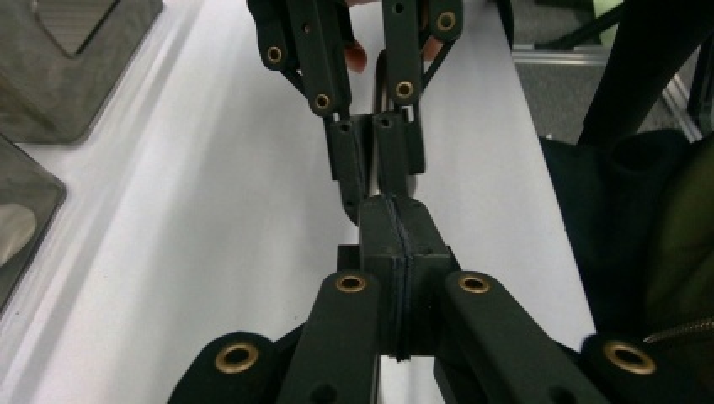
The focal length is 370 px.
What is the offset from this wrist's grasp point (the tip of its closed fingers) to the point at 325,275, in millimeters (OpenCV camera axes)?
(-24, 27, 57)

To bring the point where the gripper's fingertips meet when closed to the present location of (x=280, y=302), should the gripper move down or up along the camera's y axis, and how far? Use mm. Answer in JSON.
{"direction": "down", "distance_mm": 37}

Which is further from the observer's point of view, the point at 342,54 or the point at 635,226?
the point at 635,226

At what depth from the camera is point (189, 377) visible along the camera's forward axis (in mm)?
49

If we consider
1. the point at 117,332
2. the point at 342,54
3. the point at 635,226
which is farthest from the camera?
the point at 635,226

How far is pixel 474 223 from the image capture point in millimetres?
182

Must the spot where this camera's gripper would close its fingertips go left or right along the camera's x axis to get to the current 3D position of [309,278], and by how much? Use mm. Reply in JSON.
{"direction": "left", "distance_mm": 32}

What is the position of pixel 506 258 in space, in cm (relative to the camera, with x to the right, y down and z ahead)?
(7.1, 2.7, 17.3)

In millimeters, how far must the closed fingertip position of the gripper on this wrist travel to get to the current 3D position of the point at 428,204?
80

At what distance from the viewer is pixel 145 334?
6.20 inches

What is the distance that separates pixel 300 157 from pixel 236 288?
0.257 feet

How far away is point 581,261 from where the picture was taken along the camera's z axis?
9.64 inches

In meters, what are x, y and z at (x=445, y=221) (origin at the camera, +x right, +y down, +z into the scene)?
(0.044, 0.010, 0.183)

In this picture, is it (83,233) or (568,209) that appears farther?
(568,209)

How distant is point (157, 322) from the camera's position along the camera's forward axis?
16.0cm

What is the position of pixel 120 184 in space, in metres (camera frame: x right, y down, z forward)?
(-0.129, -0.010, 0.198)

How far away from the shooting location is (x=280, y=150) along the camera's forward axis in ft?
0.681

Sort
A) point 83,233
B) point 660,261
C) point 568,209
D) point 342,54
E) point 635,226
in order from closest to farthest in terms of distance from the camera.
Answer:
point 342,54 → point 83,233 → point 660,261 → point 635,226 → point 568,209

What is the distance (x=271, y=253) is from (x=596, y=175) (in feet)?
0.800

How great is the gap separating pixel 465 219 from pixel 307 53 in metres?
0.111

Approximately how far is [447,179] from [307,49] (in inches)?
4.19

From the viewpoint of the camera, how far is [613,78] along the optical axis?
0.352 meters

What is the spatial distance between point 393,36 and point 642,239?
0.225m

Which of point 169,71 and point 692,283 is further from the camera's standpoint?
point 169,71

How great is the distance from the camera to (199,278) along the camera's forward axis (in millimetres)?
170

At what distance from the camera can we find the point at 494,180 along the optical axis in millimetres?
195
